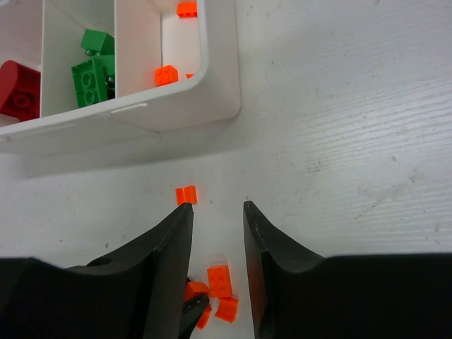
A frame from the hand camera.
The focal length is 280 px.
How far do the fingertips need to slide left or right to match up with the orange brick seen at column 167, row 74 in cm? No need to be exact. Write numbers in words. five centimetres to the left
How far do the fingertips need to slide left or right to match up with the square green block seen at column 88, row 75 in cm? No need to be exact. Write numbers in words. twelve centimetres to the left
How far do the fingertips need to slide left or right to match up with the green brick seen at column 97, row 42 in cm? No need to be exact. Write numbers in words. twelve centimetres to the left
What depth does the camera see the square green block seen at column 88, row 75 at in cm? No need to be exact. Write numbers in words. twenty-six centimetres
